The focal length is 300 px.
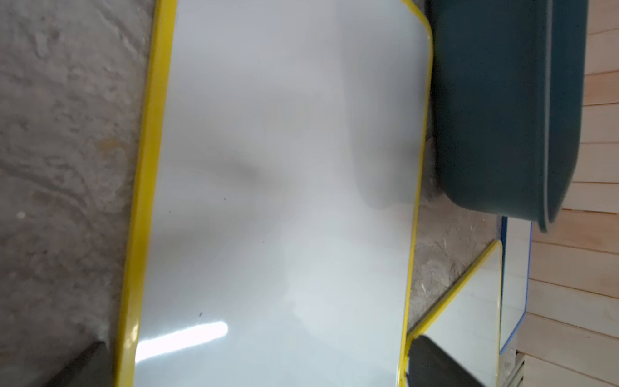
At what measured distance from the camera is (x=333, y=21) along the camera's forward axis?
0.525ft

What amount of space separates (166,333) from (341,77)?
14.1cm

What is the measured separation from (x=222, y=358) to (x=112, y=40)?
0.382 feet

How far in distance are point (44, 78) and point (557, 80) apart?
429 mm

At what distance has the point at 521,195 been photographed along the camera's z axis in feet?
0.742

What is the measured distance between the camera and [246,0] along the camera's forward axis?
0.117 meters

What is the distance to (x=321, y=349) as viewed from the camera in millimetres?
174

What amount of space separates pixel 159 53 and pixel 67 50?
2.6 cm

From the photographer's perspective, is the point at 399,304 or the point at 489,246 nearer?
the point at 399,304

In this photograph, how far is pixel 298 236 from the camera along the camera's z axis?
0.501 feet

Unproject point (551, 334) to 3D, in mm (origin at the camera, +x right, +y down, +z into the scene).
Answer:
(464, 257, 701)

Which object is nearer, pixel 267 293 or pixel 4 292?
pixel 4 292

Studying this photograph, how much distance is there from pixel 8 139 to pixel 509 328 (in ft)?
2.153

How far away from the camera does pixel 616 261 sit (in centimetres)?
64.4

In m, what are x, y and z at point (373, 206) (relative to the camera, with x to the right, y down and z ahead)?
(0.038, 0.008, 0.204)

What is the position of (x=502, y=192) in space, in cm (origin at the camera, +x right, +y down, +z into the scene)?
(12.9, -0.1, 23.4)

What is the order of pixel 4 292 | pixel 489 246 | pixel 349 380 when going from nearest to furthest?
pixel 4 292 < pixel 349 380 < pixel 489 246

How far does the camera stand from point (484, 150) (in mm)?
232

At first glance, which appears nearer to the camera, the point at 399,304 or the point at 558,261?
the point at 399,304

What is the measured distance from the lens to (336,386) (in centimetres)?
18.8

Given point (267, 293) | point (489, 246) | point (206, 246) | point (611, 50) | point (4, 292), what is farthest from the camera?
point (611, 50)

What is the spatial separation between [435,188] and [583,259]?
1.846ft

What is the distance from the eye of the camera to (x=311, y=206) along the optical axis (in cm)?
15.8
